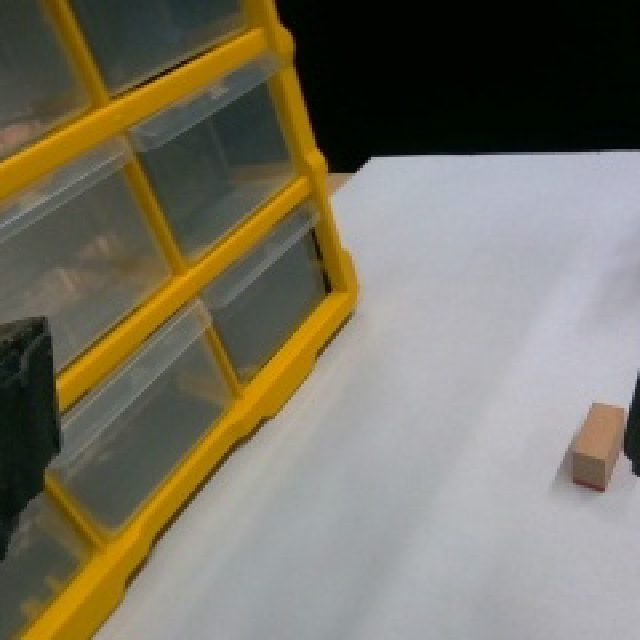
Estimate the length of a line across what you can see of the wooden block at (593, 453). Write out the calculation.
Actual size ≈ 4.1 cm
Edges: (583, 485), (610, 407)
Size in pixels = √((610 − 583)² + (485 − 407)²) = 83 px
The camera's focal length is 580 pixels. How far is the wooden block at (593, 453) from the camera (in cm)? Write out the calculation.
Distance from the camera = focal length × actual size ÷ size in pixels = 580 × 4.1 ÷ 83 = 28.7 cm
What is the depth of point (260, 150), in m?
0.364
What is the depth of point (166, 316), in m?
0.314
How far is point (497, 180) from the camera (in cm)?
55.7
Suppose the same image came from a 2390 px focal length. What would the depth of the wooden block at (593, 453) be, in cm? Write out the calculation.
Distance from the camera = focal length × actual size ÷ size in pixels = 2390 × 4.1 ÷ 83 = 118.1 cm
